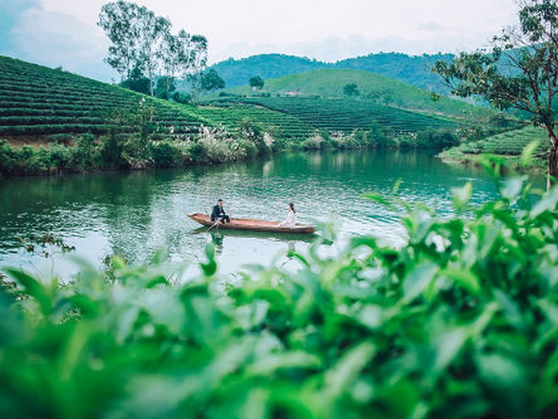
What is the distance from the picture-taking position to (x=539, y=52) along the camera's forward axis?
36.7 ft

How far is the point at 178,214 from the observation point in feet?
57.6

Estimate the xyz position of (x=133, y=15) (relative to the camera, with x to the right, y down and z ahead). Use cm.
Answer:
(-2210, -2940, 6787)

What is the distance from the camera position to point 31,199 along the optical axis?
18.7 meters

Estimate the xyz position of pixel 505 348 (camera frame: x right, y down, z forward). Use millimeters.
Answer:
(427, 262, 850)

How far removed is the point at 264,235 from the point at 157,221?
14.7 ft

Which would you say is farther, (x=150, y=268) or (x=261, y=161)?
(x=261, y=161)

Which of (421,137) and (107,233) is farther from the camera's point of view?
(421,137)

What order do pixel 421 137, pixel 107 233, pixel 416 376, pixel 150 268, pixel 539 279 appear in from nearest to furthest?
pixel 416 376
pixel 539 279
pixel 150 268
pixel 107 233
pixel 421 137

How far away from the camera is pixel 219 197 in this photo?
71.4 ft

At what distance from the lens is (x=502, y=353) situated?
0.85m

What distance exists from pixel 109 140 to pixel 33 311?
27929mm

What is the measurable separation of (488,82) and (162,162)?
23.8 metres

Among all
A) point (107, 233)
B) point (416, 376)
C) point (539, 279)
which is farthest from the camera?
point (107, 233)

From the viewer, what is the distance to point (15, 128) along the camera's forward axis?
30374 mm

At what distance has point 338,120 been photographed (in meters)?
77.2

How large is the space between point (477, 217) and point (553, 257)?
0.40m

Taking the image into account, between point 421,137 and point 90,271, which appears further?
point 421,137

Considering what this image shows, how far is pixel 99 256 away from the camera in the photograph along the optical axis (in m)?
11.8

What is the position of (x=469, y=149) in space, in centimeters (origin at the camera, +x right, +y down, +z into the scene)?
(2133, -677, 5059)

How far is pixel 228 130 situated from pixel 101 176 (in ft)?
92.8

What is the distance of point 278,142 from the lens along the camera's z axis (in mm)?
48189

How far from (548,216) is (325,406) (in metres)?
1.19
